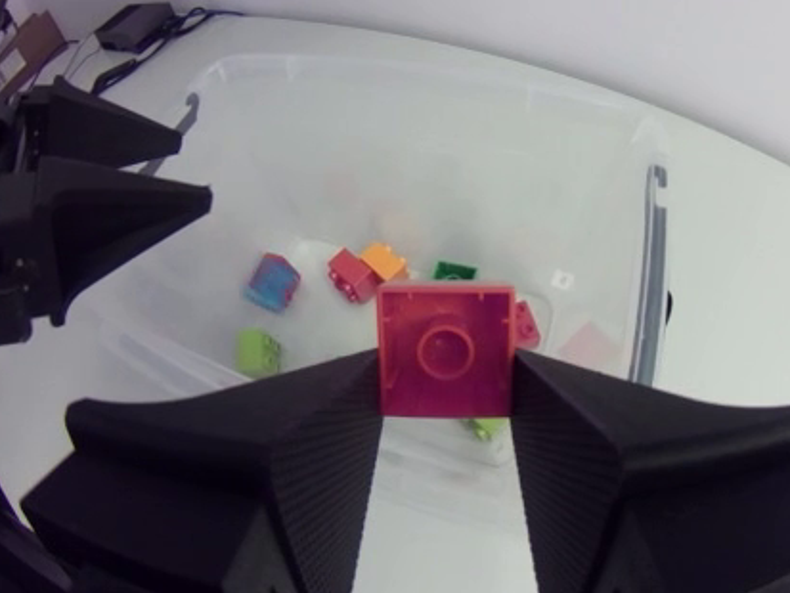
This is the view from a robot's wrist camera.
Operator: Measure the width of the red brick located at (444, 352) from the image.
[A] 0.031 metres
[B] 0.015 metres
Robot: [A] 0.031 metres
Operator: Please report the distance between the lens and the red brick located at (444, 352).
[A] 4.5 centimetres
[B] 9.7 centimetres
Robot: [B] 9.7 centimetres
